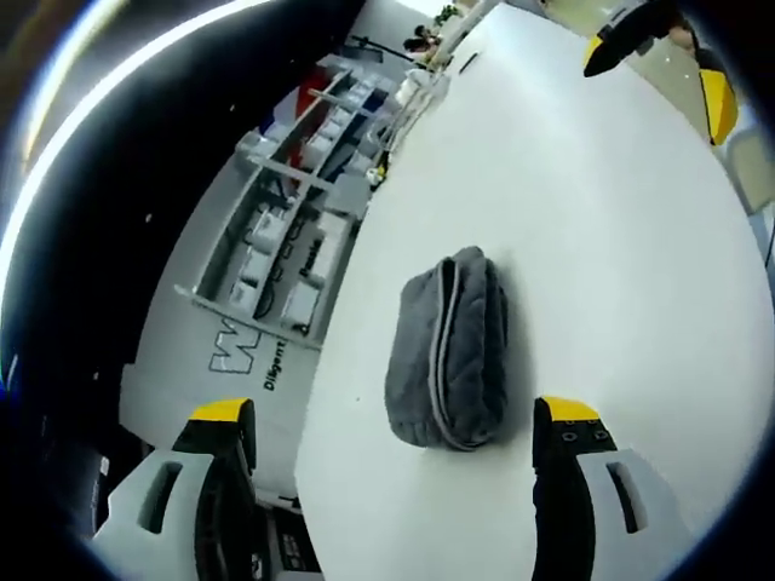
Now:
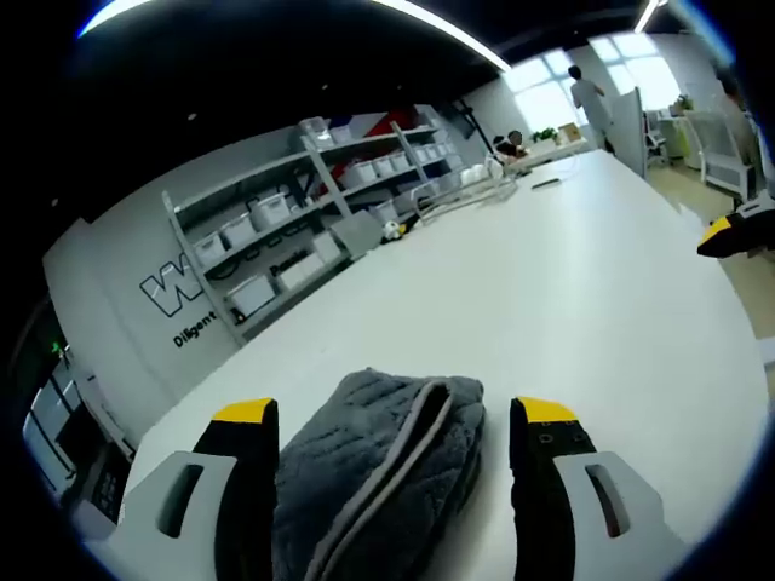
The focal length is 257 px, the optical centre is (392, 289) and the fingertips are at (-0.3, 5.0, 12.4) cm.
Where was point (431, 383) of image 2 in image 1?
[442, 262]
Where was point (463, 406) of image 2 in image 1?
[468, 264]
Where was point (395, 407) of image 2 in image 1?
[432, 288]
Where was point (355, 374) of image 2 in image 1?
[406, 286]
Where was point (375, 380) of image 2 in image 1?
[416, 281]
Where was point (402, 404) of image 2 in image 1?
[434, 283]
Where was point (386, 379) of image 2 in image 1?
[421, 276]
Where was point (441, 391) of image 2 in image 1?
[449, 263]
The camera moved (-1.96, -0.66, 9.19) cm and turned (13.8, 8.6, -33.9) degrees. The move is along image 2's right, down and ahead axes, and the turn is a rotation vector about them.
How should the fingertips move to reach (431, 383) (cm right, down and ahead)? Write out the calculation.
In image 1: (442, 262)
Lens distortion: too large to triangulate
Depth by eye ~ 13.6 cm
Right of the camera ~ 2.2 cm
Down from the camera ~ 5.3 cm
Offset = (right, down, depth) - fingertips = (2.2, 5.3, 13.6) - (-0.3, 5.0, 12.4) = (2.5, 0.3, 1.2) cm
Would the fingertips close on that exact spot? maybe
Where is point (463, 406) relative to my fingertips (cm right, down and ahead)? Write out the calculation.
In image 1: (468, 264)
Lens distortion: small
Corrected for the turn = (468, 264) rotated by (-13.8, -8.6, 33.9) degrees = (414, 358)
Parallax in x = 414 - 463 = -49 px
Pixels from centre = 414 - 392 = 22 px
Depth = (focal length * move right - pixels from centre * move ahead) / parallax = (257 * (-1.96) - 22 * 9.19) / (-49) = (-503.72 - 202.18) / (-49) = -705.9 / (-49) = 14.4 cm
Right of the camera ~ 4.4 cm
Down from the camera ~ 7.3 cm
Offset = (right, down, depth) - fingertips = (4.4, 7.3, 14.4) - (-0.3, 5.0, 12.4) = (4.7, 2.3, 2.0) cm
Would the fingertips close on that exact spot? no
